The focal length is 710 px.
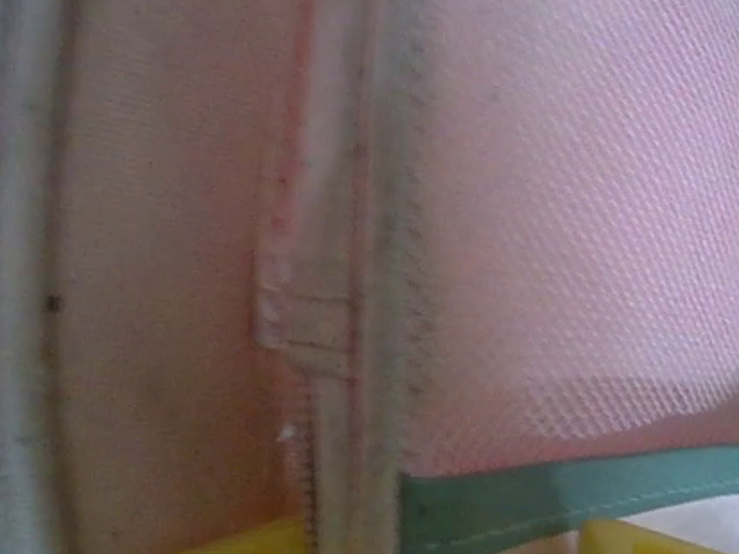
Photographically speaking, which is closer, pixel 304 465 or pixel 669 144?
pixel 304 465

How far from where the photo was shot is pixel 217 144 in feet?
0.294

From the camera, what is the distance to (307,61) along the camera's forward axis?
0.085m

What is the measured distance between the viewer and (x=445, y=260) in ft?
0.273

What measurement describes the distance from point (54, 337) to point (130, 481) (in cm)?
1.9

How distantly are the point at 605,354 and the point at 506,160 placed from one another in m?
0.033

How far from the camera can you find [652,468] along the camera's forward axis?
0.332 feet

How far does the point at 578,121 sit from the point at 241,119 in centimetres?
4.7

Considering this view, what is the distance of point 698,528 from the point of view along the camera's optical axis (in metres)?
0.110

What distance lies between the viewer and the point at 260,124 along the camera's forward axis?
0.294ft

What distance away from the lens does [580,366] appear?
0.318 ft

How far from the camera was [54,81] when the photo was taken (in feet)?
0.283

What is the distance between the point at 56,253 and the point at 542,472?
6.3 cm

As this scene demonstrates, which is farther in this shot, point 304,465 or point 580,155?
point 580,155

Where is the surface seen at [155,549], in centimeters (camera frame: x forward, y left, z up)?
(8.6, 2.5, -3.2)

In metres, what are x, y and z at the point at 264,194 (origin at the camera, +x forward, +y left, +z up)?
(0.088, 0.013, 0.010)

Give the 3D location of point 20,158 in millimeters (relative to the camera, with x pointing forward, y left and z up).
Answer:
(84, 39, 13)

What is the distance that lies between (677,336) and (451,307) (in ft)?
0.166

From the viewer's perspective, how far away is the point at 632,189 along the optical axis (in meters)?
0.106
